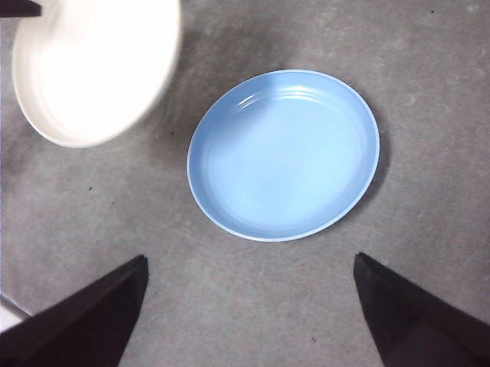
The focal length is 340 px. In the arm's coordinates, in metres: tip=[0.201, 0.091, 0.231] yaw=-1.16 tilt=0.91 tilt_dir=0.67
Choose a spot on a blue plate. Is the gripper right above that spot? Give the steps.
Blue plate: pixel (283, 156)
Going straight down, the gripper lands at: (325, 329)
Offset right in the image ≈ -0.026 m
Offset up in the image ≈ 0.171 m
Image right, in the arm's axes = (cos(yaw), sin(yaw)) = (cos(-1.16), sin(-1.16)) = (0.399, -0.917)
Image up, in the arm's axes = (-sin(yaw), cos(yaw)) = (0.917, 0.399)
Move = offset right × image right + offset up × image up = -0.026 × (0.399, -0.917) + 0.171 × (0.917, 0.399) = (0.146, 0.092) m
Goal = tip + move = (0.201, 0.091) + (0.146, 0.092) = (0.347, 0.183) m
Length of the move = √(0.146² + 0.092²) = 0.173 m
Lined up (within 0.02 m)? 0.173 ≥ 0.02, so no
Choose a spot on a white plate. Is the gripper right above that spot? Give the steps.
White plate: pixel (94, 60)
Going straight down, the gripper lands at: (325, 329)
Offset right in the image ≈ -0.190 m
Offset up in the image ≈ 0.240 m
Image right, in the arm's axes = (cos(yaw), sin(yaw)) = (cos(-1.16), sin(-1.16)) = (0.399, -0.917)
Image up, in the arm's axes = (-sin(yaw), cos(yaw)) = (0.917, 0.399)
Move = offset right × image right + offset up × image up = -0.190 × (0.399, -0.917) + 0.240 × (0.917, 0.399) = (0.144, 0.270) m
Goal = tip + move = (0.201, 0.091) + (0.144, 0.270) = (0.345, 0.361) m
Length of the move = √(0.144² + 0.270²) = 0.306 m
Lined up (within 0.02 m)? 0.306 ≥ 0.02, so no
